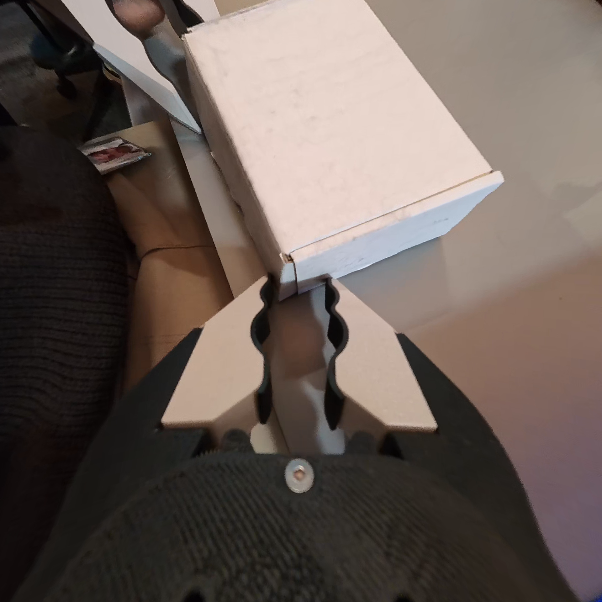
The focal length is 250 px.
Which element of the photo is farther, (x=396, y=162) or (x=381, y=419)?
(x=396, y=162)

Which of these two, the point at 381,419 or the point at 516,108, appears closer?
the point at 381,419

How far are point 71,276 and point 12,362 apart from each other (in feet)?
0.17

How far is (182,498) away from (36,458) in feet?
0.53

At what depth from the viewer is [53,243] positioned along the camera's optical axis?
0.466ft

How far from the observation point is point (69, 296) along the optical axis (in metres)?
0.15

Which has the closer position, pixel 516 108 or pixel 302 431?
pixel 302 431

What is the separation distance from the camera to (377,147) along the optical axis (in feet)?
0.40

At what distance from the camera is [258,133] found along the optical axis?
4.85 inches

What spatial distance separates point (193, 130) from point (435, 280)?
7.94 inches

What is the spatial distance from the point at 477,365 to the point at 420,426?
111 mm

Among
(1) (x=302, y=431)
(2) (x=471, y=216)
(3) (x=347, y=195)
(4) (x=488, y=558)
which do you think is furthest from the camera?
(2) (x=471, y=216)

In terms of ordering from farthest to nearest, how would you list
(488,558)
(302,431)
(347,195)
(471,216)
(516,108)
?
1. (516,108)
2. (471,216)
3. (302,431)
4. (347,195)
5. (488,558)

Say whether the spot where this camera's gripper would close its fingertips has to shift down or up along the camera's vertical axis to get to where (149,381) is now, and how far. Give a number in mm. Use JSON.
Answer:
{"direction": "down", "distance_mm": 38}

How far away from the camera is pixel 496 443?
5.9 centimetres

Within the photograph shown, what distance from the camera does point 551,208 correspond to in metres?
0.17

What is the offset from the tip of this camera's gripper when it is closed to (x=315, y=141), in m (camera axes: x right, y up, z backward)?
(0.007, 0.062, 0.031)

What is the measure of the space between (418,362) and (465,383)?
8.9 centimetres

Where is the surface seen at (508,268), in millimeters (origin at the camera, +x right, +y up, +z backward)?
(132, 20, -160)

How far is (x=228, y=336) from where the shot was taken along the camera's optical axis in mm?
90

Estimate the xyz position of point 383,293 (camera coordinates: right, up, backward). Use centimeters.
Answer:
(5.1, 0.4, -15.8)

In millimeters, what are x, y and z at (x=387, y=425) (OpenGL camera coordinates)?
(21, -31, -63)

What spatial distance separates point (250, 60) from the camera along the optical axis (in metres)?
0.13

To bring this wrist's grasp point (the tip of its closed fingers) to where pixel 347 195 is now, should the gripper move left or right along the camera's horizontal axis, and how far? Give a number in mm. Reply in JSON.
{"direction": "right", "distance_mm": 21}

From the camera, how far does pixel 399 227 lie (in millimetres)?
118

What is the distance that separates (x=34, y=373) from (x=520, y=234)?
0.30 m

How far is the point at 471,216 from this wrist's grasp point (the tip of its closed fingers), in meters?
0.12
